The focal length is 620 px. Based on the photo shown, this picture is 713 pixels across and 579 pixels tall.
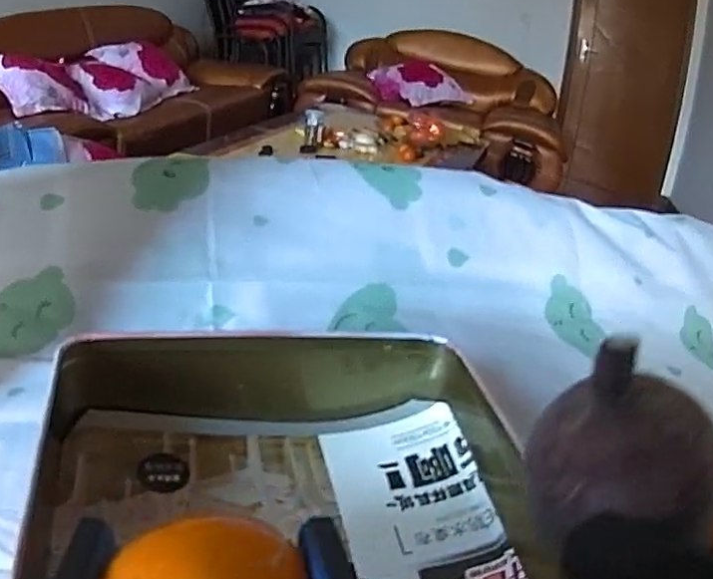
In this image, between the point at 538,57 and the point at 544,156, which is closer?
the point at 544,156

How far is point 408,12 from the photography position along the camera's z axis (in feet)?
13.115

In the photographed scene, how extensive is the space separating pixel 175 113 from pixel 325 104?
999mm

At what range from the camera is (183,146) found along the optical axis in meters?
2.491

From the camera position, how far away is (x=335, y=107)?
314.8cm

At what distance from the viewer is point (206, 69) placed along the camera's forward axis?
333.2cm

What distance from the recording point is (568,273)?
0.390m

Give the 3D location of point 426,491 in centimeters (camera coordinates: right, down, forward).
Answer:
(2.8, 7.3, 21.7)

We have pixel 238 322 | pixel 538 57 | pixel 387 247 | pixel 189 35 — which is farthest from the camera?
pixel 538 57

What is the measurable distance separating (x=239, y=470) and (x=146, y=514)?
1.57 inches

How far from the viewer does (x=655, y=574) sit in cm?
9.2

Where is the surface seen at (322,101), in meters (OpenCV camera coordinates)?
(-0.154, -1.085, 3.404)

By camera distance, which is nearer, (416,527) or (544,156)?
(416,527)

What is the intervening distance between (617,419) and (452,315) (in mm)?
231

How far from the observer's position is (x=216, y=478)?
0.682 feet

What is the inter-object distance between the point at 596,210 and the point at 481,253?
0.124 m

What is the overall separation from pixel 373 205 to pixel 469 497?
19.7 centimetres

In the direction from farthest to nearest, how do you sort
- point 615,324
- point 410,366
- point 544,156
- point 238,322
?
point 544,156 → point 615,324 → point 238,322 → point 410,366

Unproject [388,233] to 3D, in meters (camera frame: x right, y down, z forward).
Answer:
(0.019, -0.033, 0.360)

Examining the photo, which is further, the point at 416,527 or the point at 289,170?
the point at 289,170

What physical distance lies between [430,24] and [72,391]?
14.119 feet

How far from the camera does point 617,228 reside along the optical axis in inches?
16.70

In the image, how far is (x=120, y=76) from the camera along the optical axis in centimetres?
244.3
